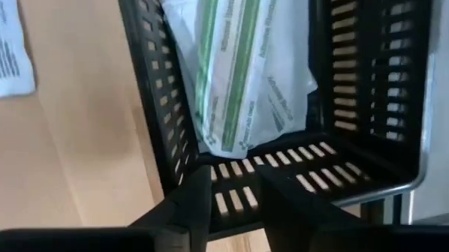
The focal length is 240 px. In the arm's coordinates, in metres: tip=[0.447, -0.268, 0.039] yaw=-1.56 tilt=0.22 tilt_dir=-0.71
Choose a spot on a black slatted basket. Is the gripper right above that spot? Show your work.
Black slatted basket: at (359, 94)
Where the gripper would land: (226, 158)
Gap right in the image ≈ 0.071 m
Gap up in the image ≈ 0.034 m
Image right, in the arm's axes = (cos(yaw), sin(yaw)) = (cos(-1.56), sin(-1.56)) = (0.011, -1.000)
Image up, in the arm's axes = (-sin(yaw), cos(yaw)) = (1.000, 0.011)
Move = gap right × image right + gap up × image up = 0.071 × (0.011, -1.000) + 0.034 × (1.000, 0.011) = (0.035, -0.071) m
Goal = tip + move = (0.447, -0.268) + (0.035, -0.071) = (0.482, -0.339) m
Length of the move = √(0.035² + (-0.071)²) = 0.079 m
Lined up (within 0.02 m)? 0.079 ≥ 0.02, so no
